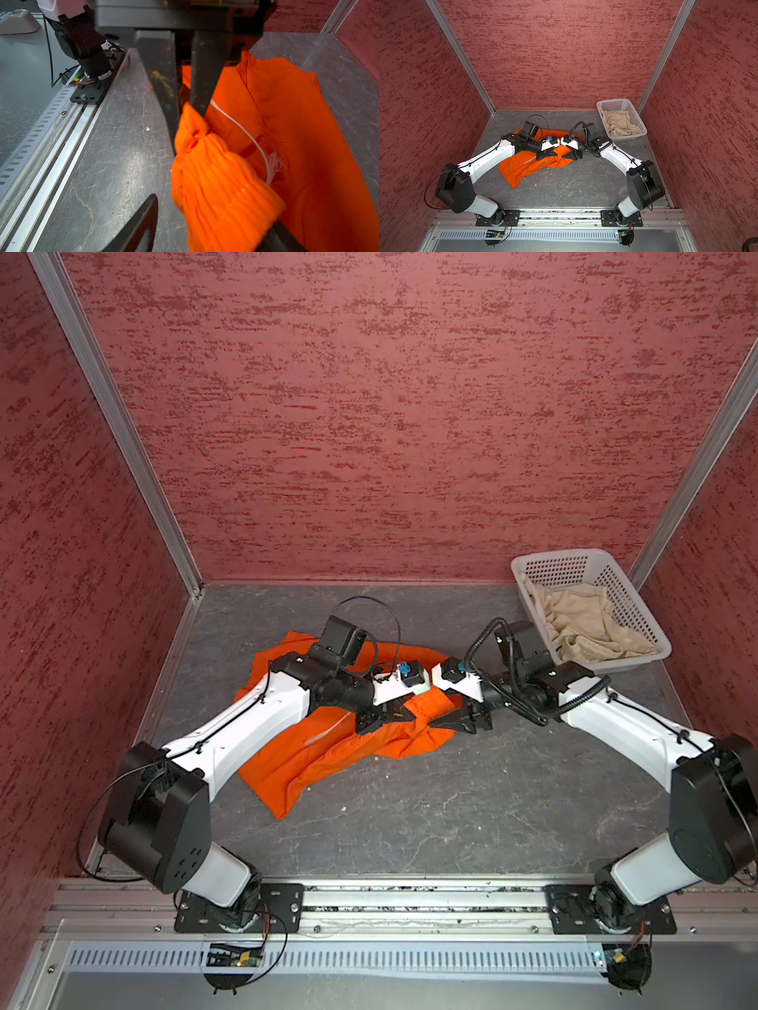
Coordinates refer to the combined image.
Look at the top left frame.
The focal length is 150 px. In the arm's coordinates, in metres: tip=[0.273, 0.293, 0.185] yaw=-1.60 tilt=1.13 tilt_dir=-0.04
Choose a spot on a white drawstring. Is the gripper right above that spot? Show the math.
White drawstring: pixel (251, 136)
Where the gripper would land: (198, 204)
Gap right in the image ≈ 0.110 m
Gap up in the image ≈ 0.142 m
Image right, in the arm's axes = (cos(yaw), sin(yaw)) = (cos(-1.60), sin(-1.60)) = (-0.029, -1.000)
Image up, in the arm's axes = (-sin(yaw), cos(yaw)) = (1.000, -0.029)
Move = gap right × image right + gap up × image up = 0.110 × (-0.029, -1.000) + 0.142 × (1.000, -0.029) = (0.139, -0.114) m
Goal = tip + move = (0.273, 0.293) + (0.139, -0.114) = (0.412, 0.179) m
Distance to move = √(0.139² + (-0.114)²) = 0.180 m
Lined up (within 0.02 m)? 0.180 ≥ 0.02, so no
